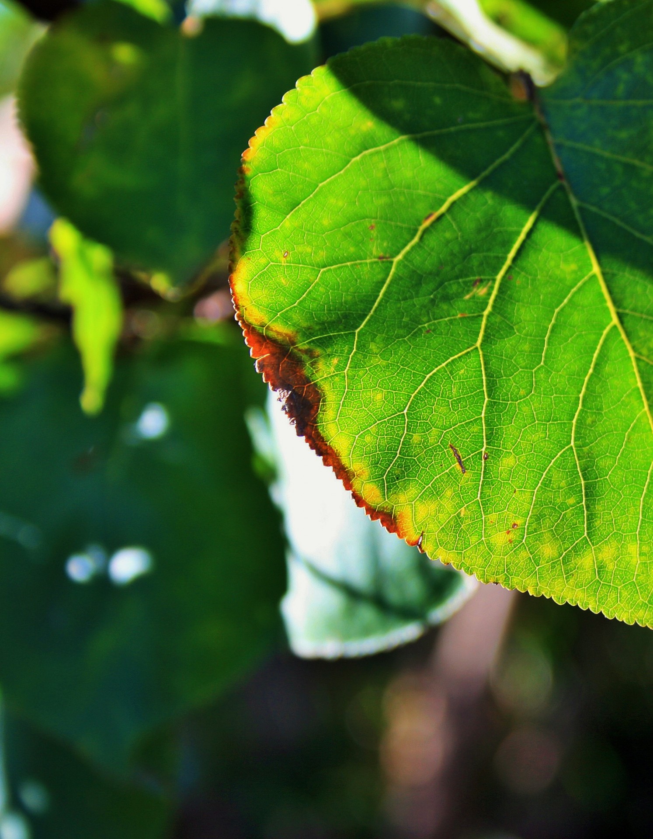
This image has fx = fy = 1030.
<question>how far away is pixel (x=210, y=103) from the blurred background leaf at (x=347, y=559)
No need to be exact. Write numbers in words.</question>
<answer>Seven centimetres.</answer>
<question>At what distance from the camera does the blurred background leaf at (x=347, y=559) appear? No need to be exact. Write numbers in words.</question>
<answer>Fifteen centimetres.</answer>
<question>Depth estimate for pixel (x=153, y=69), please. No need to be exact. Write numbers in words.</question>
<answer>Fourteen centimetres.</answer>
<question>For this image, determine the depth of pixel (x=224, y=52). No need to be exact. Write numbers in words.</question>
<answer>Fourteen centimetres.</answer>
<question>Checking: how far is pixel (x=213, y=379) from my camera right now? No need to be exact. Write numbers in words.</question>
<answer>Sixteen centimetres.</answer>
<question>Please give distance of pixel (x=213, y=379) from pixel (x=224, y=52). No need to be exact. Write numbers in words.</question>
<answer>Five centimetres.</answer>
